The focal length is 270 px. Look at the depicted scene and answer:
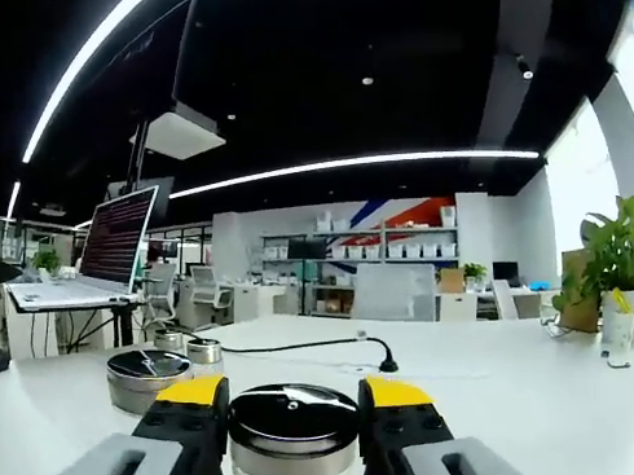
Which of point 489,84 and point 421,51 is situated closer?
point 421,51

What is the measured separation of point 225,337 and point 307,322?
1.200 ft

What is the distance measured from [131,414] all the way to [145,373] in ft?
0.087

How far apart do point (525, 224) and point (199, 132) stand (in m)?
5.199

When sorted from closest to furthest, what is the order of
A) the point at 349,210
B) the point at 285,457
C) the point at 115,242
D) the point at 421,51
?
the point at 285,457 → the point at 115,242 → the point at 421,51 → the point at 349,210

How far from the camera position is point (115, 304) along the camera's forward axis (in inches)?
15.94

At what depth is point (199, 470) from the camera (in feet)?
0.142

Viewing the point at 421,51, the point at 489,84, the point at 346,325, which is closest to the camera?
the point at 346,325

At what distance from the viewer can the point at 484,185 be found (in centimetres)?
452.8

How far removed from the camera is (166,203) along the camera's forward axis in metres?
1.675

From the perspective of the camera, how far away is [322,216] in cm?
551.5

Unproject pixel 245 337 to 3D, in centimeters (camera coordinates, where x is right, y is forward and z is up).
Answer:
(-19.7, 70.2, -27.6)

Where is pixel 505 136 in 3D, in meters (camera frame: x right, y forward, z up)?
(2.587, 2.895, 1.415)

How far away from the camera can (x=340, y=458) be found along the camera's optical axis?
75mm

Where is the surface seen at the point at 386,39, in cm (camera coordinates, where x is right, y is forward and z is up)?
(61.3, 180.2, 167.2)

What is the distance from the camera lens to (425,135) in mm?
3344

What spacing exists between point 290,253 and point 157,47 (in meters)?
3.703

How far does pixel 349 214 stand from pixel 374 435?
556.1 cm

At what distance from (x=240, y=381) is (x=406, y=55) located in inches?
103.42

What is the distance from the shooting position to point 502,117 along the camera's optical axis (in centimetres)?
251.7

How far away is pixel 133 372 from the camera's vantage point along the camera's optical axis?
0.108 metres

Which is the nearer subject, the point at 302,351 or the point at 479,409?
the point at 479,409

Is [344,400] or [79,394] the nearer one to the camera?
[344,400]
